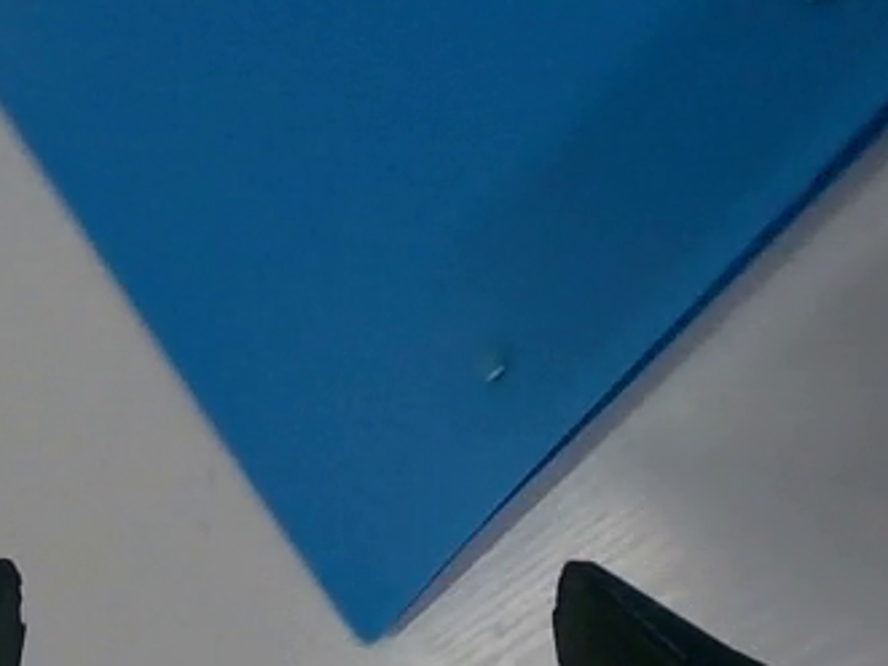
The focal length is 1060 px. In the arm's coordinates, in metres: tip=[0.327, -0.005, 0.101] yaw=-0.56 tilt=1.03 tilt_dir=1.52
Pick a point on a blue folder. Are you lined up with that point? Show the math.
Blue folder: at (417, 108)
Where the gripper would land, going straight down: (567, 531)
Error right in the image: about -0.031 m
Error up in the image: about 0.089 m
Image right, in the arm's axes = (cos(yaw), sin(yaw)) = (cos(-0.56), sin(-0.56)) = (0.847, -0.531)
Image up, in the arm's axes = (-sin(yaw), cos(yaw)) = (0.531, 0.847)
Move = error right * image right + error up * image up = -0.031 * (0.847, -0.531) + 0.089 * (0.531, 0.847) = (0.021, 0.092) m
Goal = tip + move = (0.327, -0.005) + (0.021, 0.092) = (0.348, 0.087) m
Length of the move = sqrt(0.021^2 + 0.092^2) = 0.094 m
Lined up (within 0.02 m)? 0.094 >= 0.02, so no
